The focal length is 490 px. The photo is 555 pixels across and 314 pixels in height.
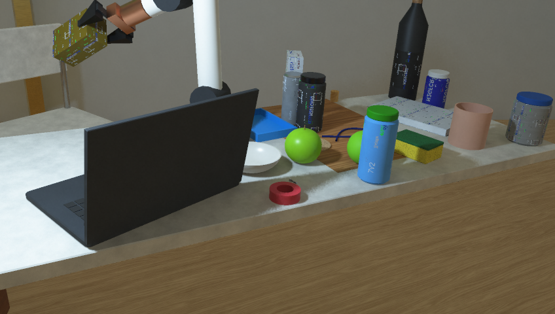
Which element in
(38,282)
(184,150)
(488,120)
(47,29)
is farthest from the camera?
(47,29)

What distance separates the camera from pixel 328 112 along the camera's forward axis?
4.635 ft

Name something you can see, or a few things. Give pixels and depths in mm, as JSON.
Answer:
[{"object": "can", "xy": [290, 96], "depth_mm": 1260}, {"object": "bottle", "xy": [409, 53], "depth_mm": 1500}, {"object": "jar", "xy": [529, 118], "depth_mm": 1223}]

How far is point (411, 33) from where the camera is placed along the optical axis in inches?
58.16

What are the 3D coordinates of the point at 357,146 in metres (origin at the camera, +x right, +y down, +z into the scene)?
(0.169, -0.023, 1.052)

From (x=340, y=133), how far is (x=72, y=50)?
0.68 m

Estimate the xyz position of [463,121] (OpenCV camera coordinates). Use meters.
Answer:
(0.448, -0.086, 1.190)

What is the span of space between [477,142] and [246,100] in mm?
644

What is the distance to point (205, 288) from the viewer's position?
75.00 inches

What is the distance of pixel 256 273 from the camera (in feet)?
6.59

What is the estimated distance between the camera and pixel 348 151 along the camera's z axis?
1076 mm

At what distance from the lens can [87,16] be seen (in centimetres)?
111.1

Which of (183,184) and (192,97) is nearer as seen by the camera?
(183,184)

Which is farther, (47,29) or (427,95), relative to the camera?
(47,29)

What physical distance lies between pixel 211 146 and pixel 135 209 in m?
0.16

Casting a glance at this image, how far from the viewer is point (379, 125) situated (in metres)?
0.95

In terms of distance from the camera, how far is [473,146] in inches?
47.36

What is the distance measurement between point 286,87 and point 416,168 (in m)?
0.39
